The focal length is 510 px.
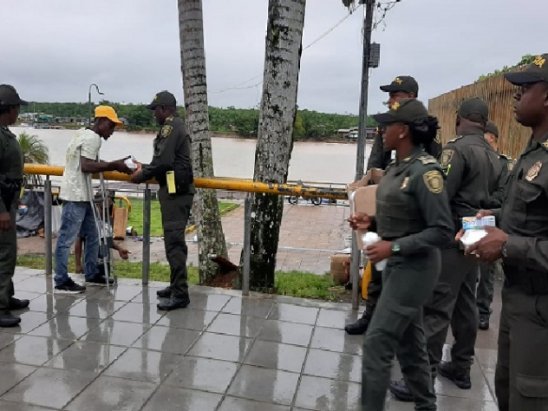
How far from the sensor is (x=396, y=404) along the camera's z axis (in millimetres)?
3276

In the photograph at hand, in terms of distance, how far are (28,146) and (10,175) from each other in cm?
1257

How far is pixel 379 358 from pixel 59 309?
317 centimetres

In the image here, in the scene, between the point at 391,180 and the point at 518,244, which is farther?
the point at 391,180

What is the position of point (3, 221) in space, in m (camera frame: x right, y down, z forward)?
(-2.24, 0.13, 4.25)

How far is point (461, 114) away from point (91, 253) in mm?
3965

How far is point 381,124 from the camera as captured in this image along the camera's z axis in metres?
2.93

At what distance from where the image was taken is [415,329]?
2914 mm

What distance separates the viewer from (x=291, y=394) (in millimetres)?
3328

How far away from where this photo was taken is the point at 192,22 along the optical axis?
6517 mm

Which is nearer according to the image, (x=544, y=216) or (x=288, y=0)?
(x=544, y=216)

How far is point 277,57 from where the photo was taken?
5.30m

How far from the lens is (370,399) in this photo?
276 centimetres

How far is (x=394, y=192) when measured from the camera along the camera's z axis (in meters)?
2.84

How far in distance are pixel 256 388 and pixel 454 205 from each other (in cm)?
185

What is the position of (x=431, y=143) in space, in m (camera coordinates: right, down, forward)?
(0.96, -0.38, 3.06)

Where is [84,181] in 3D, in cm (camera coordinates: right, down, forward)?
(-188, -24, 507)

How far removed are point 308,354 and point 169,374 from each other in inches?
42.2

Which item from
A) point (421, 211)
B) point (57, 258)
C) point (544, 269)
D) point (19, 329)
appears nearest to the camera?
point (544, 269)

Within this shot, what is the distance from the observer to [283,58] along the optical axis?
5300 millimetres

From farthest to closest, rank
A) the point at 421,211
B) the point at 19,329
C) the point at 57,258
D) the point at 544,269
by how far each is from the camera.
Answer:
the point at 57,258 → the point at 19,329 → the point at 421,211 → the point at 544,269

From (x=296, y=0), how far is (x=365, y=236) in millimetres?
3311

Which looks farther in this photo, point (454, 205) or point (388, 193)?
point (454, 205)
